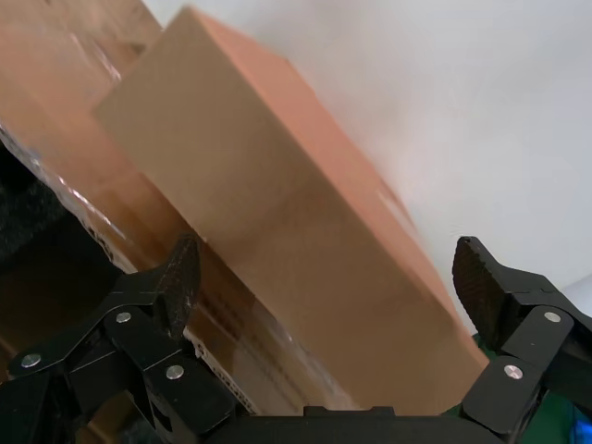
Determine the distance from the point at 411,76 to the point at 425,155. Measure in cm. 6.8 centimeters
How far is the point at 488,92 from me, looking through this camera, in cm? 32.7 centimeters
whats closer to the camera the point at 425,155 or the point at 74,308 The point at 425,155
